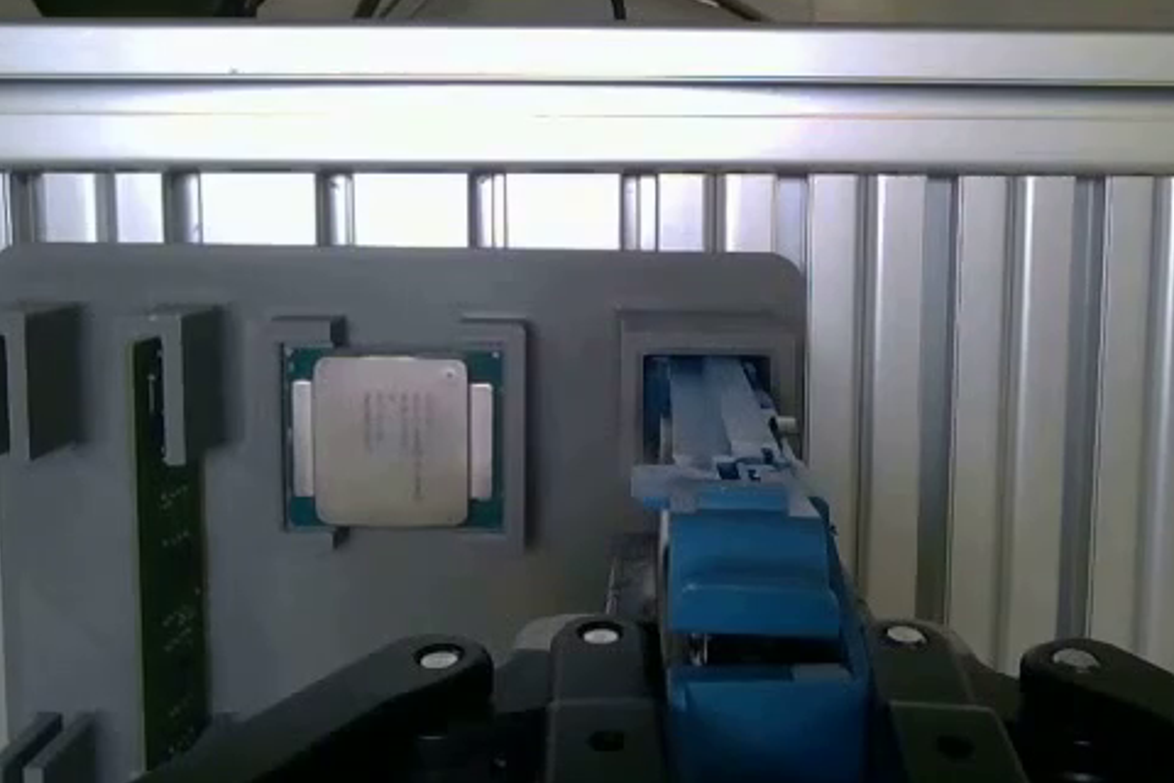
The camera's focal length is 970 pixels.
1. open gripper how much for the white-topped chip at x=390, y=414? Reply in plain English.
Around 3.7 centimetres across.
